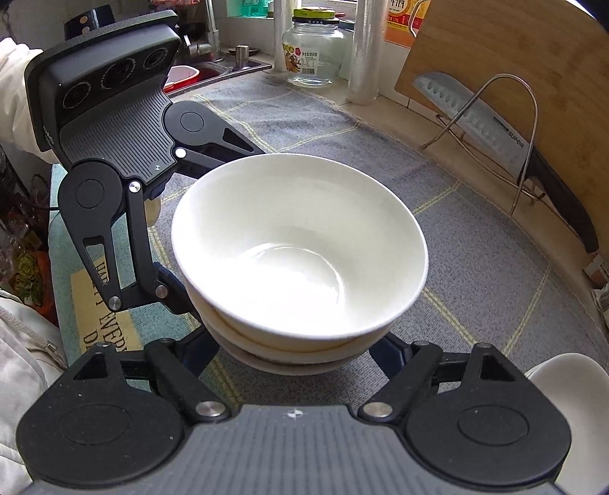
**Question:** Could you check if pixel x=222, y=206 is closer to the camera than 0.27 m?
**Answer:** yes

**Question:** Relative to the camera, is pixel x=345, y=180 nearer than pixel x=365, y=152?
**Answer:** yes

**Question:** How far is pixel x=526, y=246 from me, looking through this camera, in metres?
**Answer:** 0.231

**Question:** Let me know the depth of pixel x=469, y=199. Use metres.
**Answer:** 0.266

